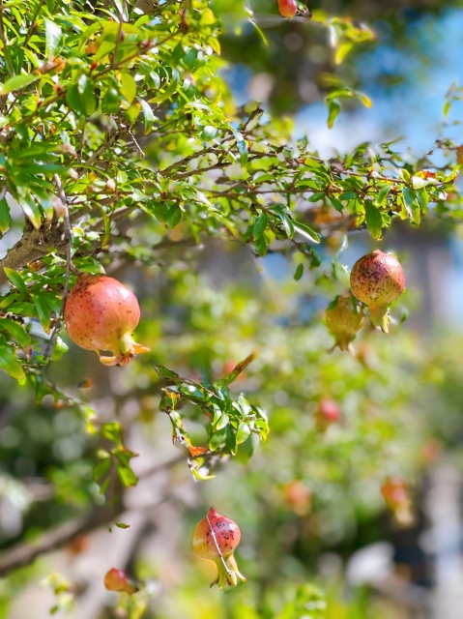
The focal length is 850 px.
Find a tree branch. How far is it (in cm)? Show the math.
Position in the image: (67, 265)
Edge pixels: (45, 360), (57, 174)
Apparent size = sqrt((57 - 45)^2 + (360 - 174)^2) = 186 px
Physical size: about 11.8 cm
Depth = focal length * physical size / apparent size = 850 * 11.8 / 186 = 53.9 cm
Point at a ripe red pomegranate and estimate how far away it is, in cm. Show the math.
Position in the image: (103, 318)
Edge pixels: (80, 275), (128, 362)
Apparent size = sqrt((128 - 80)^2 + (362 - 275)^2) = 99 px
Physical size: about 6.4 cm
Depth = focal length * physical size / apparent size = 850 * 6.4 / 99 = 54.9 cm
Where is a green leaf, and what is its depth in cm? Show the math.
Position in the image: (52, 39)
Edge pixels: (50, 19), (53, 57)
Apparent size = sqrt((53 - 50)^2 + (57 - 19)^2) = 38 px
Physical size: about 2.4 cm
Depth = focal length * physical size / apparent size = 850 * 2.4 / 38 = 53.7 cm
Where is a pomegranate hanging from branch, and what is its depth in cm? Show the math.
Position in the image: (218, 546)
Edge pixels: (209, 510), (230, 585)
Apparent size = sqrt((230 - 209)^2 + (585 - 510)^2) = 78 px
Physical size: about 5.9 cm
Depth = focal length * physical size / apparent size = 850 * 5.9 / 78 = 64.3 cm
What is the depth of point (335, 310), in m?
0.723
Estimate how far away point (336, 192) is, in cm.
63.5
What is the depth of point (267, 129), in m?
0.838
